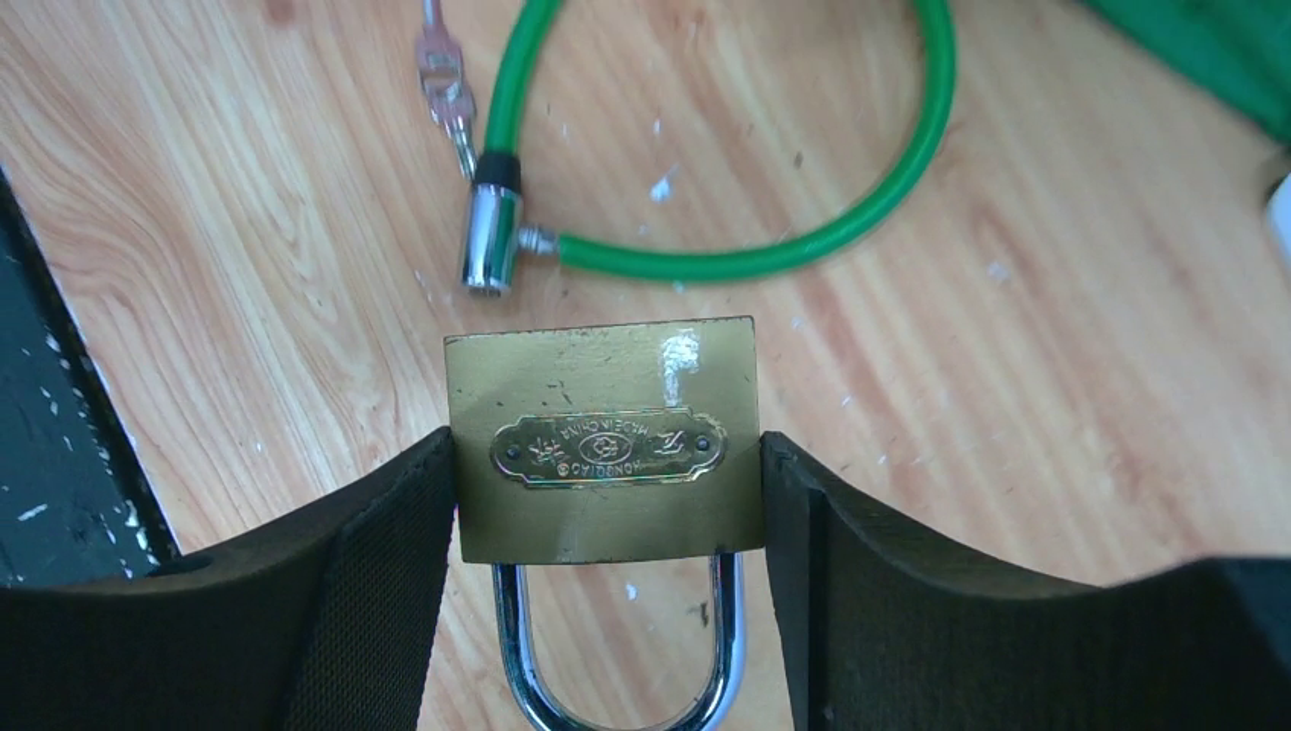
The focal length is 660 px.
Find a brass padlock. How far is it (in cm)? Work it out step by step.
Position in the image: (603, 414)
Endpoints: (598, 328), (613, 560)
Apparent span = sqrt((613 - 598)**2 + (560 - 328)**2) = 232 px
True span ~ 4.9 cm
Distance = focal length * true span / apparent span = 660 * 4.9 / 232 = 13.9 cm
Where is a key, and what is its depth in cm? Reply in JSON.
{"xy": [442, 64], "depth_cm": 27.0}
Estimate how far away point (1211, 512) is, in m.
0.300
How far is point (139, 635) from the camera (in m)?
0.050
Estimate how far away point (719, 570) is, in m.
0.143
